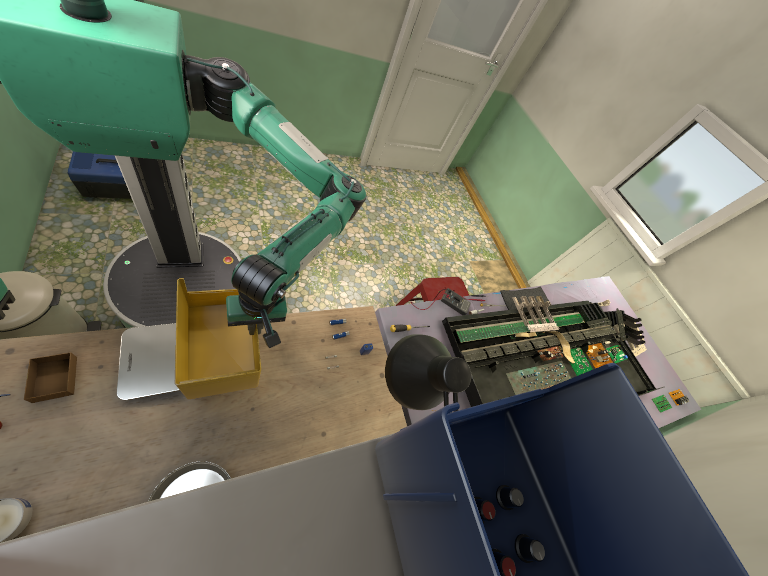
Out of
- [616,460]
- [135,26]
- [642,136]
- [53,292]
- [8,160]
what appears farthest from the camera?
[642,136]

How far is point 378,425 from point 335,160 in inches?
96.87

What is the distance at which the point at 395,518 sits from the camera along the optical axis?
0.227m

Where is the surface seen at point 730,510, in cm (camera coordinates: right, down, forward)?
(57.2, 36.7, 52.6)

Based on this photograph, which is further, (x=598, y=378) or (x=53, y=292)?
(x=53, y=292)

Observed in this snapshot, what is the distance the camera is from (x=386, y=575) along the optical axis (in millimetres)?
219

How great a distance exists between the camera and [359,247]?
7.676ft

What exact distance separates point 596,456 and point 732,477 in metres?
0.751

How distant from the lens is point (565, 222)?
2389mm

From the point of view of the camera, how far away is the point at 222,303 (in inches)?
32.01

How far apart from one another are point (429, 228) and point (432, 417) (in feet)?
8.626

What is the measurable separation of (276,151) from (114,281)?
114.0 centimetres

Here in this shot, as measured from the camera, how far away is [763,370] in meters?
1.525

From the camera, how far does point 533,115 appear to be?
2583 millimetres

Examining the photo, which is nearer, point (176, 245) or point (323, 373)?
point (323, 373)

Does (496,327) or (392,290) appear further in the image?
(392,290)

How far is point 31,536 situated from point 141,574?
0.206ft

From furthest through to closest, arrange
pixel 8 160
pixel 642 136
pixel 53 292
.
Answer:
pixel 642 136 → pixel 8 160 → pixel 53 292

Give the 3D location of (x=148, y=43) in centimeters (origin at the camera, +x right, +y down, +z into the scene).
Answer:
(-48.6, -50.5, 65.9)

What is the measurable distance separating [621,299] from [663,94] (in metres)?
1.191

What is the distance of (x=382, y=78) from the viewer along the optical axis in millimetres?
2355

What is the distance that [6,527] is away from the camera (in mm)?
529

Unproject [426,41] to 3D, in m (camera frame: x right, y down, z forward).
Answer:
(0.282, -1.638, 2.120)
